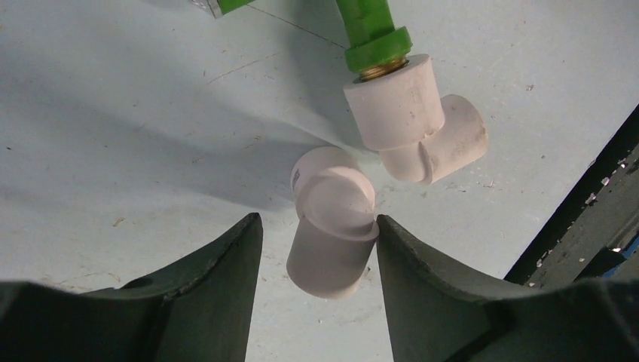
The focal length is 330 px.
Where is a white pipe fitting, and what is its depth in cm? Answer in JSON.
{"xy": [424, 131], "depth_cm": 13.0}
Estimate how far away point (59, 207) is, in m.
0.159
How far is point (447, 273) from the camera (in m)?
0.082
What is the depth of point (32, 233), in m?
0.162
